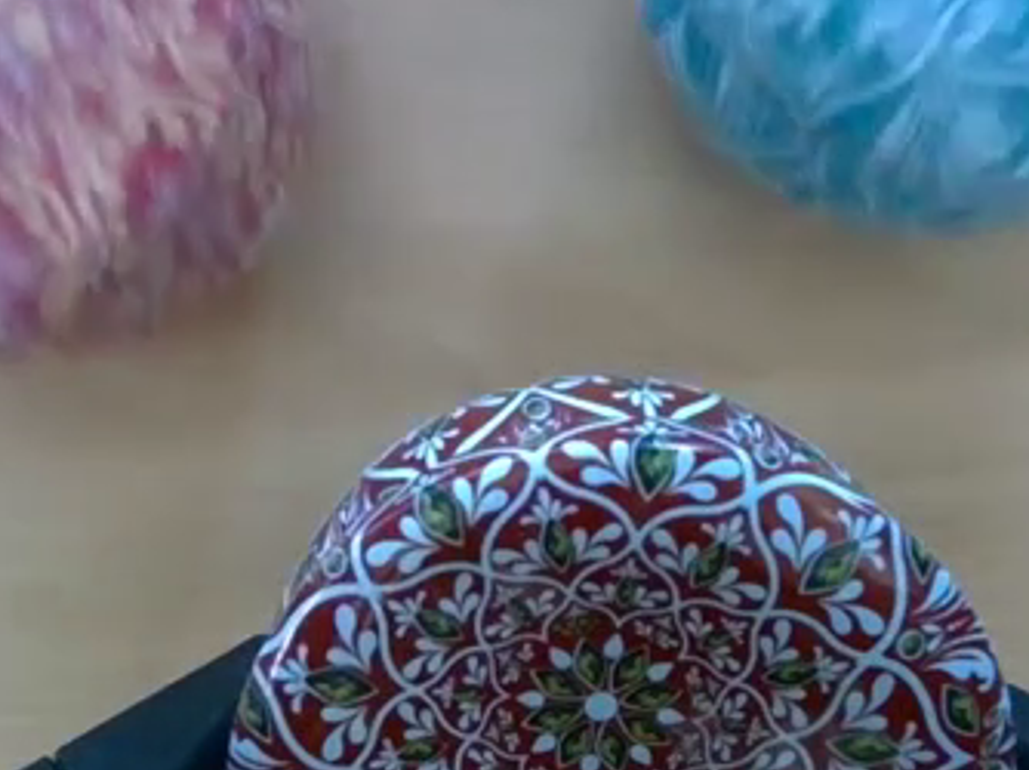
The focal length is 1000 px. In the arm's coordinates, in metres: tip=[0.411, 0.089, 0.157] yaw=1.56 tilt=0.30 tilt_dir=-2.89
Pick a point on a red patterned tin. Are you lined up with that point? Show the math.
Red patterned tin: at (620, 719)
Where the gripper would land: (582, 682)
Offset right in the image ≈ 0.003 m
Offset up in the image ≈ 0.005 m (measured in the arm's xy plane; from this camera angle, the point appears below the landing spot)
Image right, in the arm's axes = (cos(yaw), sin(yaw)) = (cos(1.56), sin(1.56)) = (0.011, 1.000)
Image up, in the arm's axes = (-sin(yaw), cos(yaw)) = (-1.000, 0.011)
Move = offset right × image right + offset up × image up = 0.003 × (0.011, 1.000) + 0.005 × (-1.000, 0.011) = (-0.005, 0.003) m
New position = tip + move = (0.411, 0.089) + (-0.005, 0.003) = (0.406, 0.092) m
Distance to move = √((-0.005)² + 0.003²) = 0.006 m
Lined up (within 0.02 m)? 0.006 < 0.02, so yes
